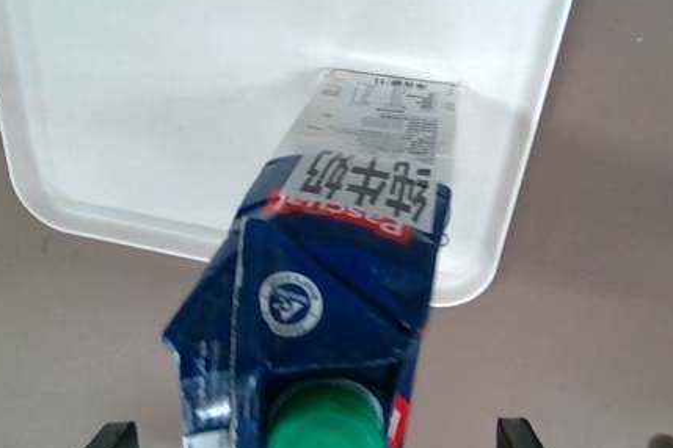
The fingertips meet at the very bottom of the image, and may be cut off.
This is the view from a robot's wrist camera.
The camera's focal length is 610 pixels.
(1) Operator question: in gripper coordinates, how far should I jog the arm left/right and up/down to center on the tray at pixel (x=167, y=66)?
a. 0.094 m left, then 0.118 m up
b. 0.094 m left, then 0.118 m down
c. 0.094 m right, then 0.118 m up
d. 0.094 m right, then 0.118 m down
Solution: a
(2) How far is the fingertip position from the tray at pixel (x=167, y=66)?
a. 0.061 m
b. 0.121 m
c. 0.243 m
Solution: c
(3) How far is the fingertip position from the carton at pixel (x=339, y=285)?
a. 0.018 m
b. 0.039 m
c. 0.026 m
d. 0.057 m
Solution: b
